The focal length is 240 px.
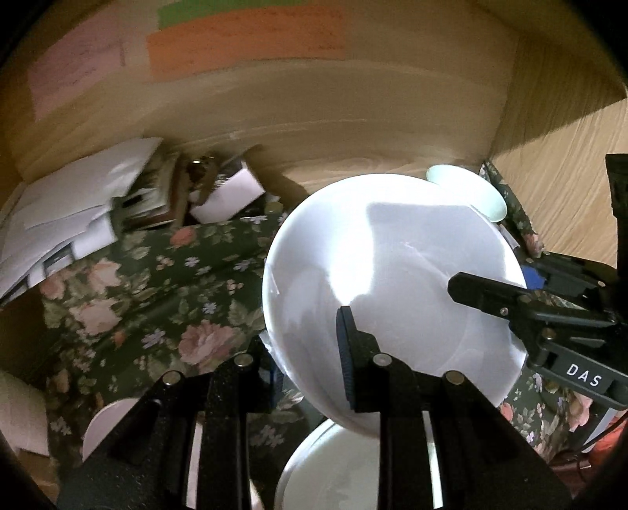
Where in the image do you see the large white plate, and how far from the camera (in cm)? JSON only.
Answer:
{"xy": [393, 283], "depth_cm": 14.4}

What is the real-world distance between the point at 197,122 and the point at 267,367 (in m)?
0.25

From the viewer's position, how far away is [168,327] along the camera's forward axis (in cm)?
20.8

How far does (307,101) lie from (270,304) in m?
0.23

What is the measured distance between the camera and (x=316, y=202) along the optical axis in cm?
12.5

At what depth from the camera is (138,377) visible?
0.17 meters

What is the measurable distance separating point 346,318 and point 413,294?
0.06 metres

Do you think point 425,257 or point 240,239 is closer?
point 425,257

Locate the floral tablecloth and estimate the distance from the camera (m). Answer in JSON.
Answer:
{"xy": [157, 283], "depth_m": 0.179}

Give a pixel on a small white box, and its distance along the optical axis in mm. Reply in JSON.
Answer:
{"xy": [228, 192], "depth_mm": 212}

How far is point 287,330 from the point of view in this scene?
0.10 metres

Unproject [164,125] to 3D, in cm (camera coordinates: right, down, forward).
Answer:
(-16.2, -13.8, 19.6)

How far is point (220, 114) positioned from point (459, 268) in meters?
0.26

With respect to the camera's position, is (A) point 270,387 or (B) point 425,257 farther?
(B) point 425,257

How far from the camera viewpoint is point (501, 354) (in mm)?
99

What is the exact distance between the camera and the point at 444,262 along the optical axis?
0.483 feet

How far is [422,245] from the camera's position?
15.1cm

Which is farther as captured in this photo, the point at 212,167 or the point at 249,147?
the point at 249,147

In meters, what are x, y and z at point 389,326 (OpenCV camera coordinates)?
(0.044, 0.043, 0.132)

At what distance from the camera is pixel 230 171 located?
0.21 metres
